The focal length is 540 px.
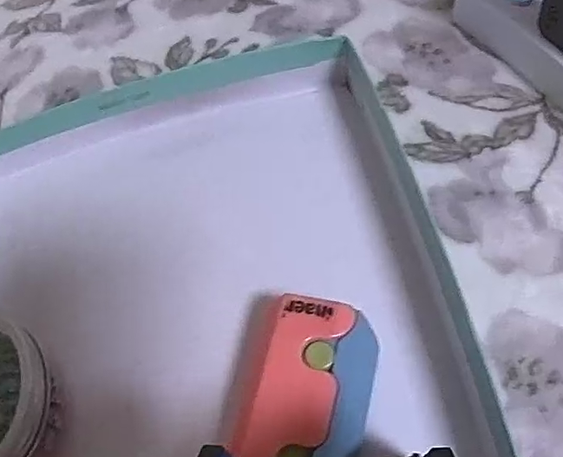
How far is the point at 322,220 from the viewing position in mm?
231

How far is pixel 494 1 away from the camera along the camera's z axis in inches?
10.83

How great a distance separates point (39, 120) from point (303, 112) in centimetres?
13.7

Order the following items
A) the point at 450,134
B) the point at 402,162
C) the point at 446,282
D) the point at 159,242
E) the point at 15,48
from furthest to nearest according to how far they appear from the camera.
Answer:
the point at 15,48, the point at 450,134, the point at 159,242, the point at 402,162, the point at 446,282

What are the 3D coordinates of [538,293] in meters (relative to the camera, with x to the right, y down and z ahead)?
(0.107, 0.024, 0.203)

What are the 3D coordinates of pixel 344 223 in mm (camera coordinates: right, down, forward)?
(27, -2, 229)

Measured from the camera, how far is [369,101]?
242mm

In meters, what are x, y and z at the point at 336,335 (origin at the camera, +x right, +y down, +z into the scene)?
(0.019, 0.036, 0.179)

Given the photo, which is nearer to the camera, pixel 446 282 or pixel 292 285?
pixel 446 282

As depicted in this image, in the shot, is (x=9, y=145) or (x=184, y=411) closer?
(x=184, y=411)

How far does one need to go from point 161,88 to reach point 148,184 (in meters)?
0.050

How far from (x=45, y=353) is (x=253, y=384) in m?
0.101

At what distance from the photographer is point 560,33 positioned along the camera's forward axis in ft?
0.785

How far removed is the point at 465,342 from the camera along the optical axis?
6.87 inches

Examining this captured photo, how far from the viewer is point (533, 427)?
0.570ft

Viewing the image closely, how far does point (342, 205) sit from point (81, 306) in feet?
0.404

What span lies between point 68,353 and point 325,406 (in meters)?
0.115

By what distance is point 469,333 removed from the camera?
170 millimetres

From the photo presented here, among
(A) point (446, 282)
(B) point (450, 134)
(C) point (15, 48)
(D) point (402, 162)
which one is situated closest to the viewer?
(A) point (446, 282)

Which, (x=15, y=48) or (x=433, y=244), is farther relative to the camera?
(x=15, y=48)

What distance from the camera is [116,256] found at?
234 millimetres

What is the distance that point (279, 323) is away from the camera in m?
0.183

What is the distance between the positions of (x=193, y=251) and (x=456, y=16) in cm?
21.7
